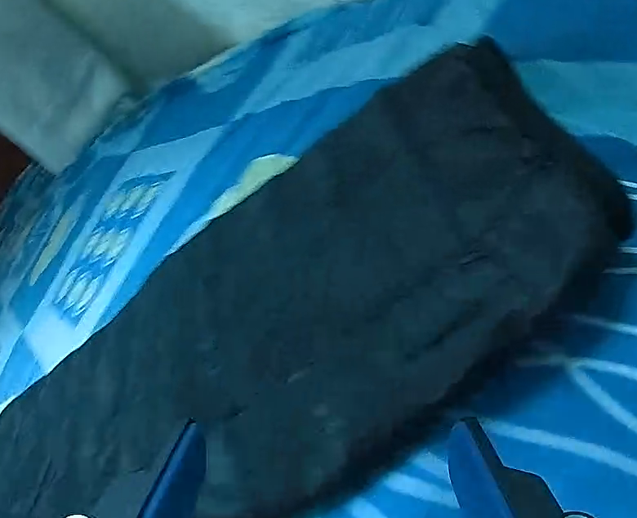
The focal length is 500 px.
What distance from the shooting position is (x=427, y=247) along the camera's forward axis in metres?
0.156

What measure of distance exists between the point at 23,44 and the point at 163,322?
0.466 meters

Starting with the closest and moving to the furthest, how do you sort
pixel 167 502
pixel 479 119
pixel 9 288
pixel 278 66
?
pixel 167 502 → pixel 479 119 → pixel 278 66 → pixel 9 288

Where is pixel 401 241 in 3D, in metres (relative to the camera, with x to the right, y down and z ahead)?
(0.027, -0.006, 0.165)

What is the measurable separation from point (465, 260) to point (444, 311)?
0.017 metres

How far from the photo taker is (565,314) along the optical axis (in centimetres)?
13.0

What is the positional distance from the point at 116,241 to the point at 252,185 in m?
0.199

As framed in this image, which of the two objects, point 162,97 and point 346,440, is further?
point 162,97

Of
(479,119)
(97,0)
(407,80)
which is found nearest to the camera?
(479,119)

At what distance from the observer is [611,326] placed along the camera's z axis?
0.393 ft

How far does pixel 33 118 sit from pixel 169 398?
512mm

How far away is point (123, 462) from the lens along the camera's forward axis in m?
0.198

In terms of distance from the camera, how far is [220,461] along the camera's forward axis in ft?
0.543

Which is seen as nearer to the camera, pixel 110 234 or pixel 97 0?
pixel 110 234

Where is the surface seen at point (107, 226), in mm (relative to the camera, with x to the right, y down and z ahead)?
(-212, -35, 476)

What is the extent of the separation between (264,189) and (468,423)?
0.538 ft

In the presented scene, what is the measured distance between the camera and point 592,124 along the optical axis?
0.514 feet

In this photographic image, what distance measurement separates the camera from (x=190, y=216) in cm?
33.4

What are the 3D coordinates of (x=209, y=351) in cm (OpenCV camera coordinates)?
(-4.5, 3.8, 20.1)

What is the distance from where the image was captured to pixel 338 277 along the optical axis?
178 millimetres

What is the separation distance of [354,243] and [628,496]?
0.122 m

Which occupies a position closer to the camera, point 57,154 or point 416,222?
point 416,222

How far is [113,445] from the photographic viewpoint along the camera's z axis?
0.212 meters
